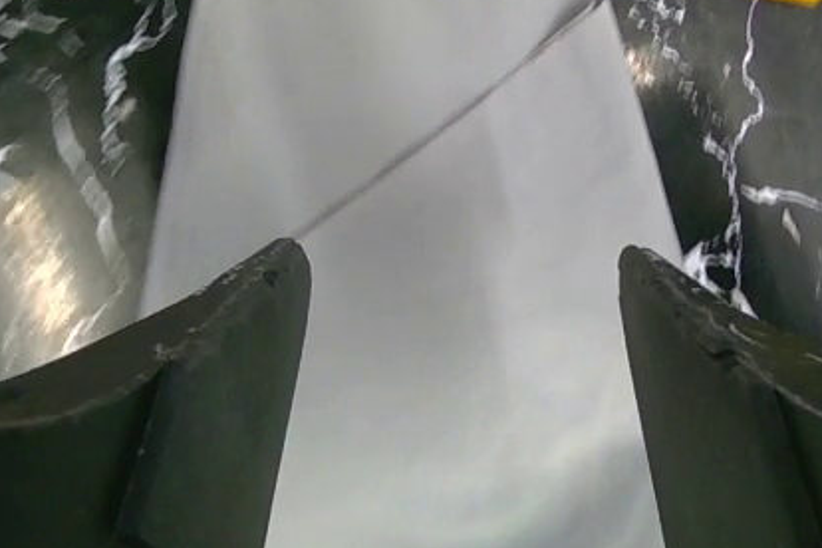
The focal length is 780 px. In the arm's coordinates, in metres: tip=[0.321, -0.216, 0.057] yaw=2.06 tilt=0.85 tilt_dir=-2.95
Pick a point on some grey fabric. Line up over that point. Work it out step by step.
Grey fabric: pixel (431, 126)
Where the gripper would land: (411, 235)
Offset right in the picture: about 0.005 m
Offset up in the picture: about 0.027 m
Picture right, in the arm's axes = (cos(yaw), sin(yaw)) = (cos(2.06), sin(2.06)) = (-0.470, 0.883)
Picture up, in the arm's axes = (-sin(yaw), cos(yaw)) = (-0.883, -0.470)
Move = offset right * picture right + offset up * picture up = 0.005 * (-0.470, 0.883) + 0.027 * (-0.883, -0.470) = (-0.026, -0.008) m
Goal = tip + move = (0.321, -0.216) + (-0.026, -0.008) = (0.295, -0.224) m
Length of the move = sqrt((-0.026)^2 + (-0.008)^2) = 0.027 m
Lined up already (within 0.02 m)? 0.027 >= 0.02, so no
